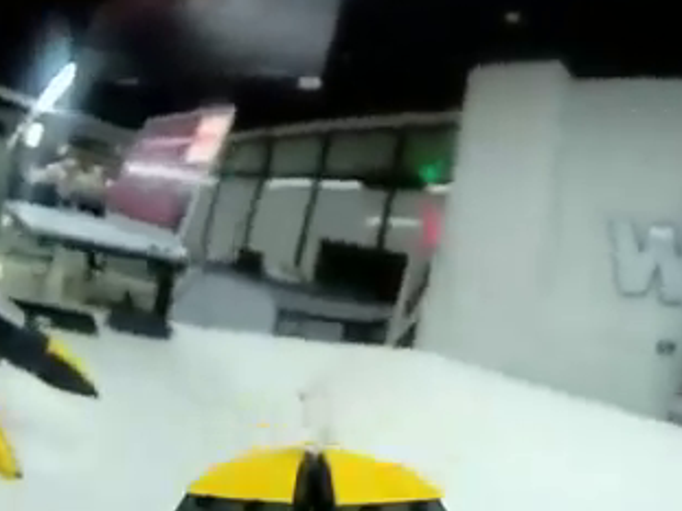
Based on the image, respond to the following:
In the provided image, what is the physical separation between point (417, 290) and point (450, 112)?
175.6 cm

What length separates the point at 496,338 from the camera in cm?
263.2

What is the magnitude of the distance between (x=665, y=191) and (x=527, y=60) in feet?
4.219

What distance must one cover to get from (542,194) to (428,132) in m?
1.614

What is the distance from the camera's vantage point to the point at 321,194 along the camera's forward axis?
4608mm

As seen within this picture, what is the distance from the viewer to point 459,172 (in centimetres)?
298.2

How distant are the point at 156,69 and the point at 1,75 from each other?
4749 millimetres

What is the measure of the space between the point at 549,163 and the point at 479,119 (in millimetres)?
598

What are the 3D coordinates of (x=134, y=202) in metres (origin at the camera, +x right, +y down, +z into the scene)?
(-0.393, -0.099, 0.827)

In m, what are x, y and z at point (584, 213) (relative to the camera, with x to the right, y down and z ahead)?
(1.503, -0.240, 2.587)

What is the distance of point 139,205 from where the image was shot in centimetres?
80.7

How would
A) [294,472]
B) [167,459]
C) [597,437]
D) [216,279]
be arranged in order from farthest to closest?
[216,279]
[597,437]
[167,459]
[294,472]

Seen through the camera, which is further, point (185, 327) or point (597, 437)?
point (185, 327)

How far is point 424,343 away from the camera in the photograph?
287.3 cm

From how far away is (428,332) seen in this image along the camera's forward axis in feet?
9.428

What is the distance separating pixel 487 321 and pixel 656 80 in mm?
1951

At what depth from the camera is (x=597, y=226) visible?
2.515 m

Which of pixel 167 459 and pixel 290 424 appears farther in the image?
pixel 290 424

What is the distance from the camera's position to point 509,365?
2.574 meters

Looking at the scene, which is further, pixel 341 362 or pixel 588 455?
pixel 341 362

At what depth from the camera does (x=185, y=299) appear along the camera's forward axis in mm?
2728

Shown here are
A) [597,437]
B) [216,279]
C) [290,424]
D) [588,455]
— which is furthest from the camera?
[216,279]

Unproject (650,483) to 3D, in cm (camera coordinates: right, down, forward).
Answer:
(37.8, 27.5, 42.1)
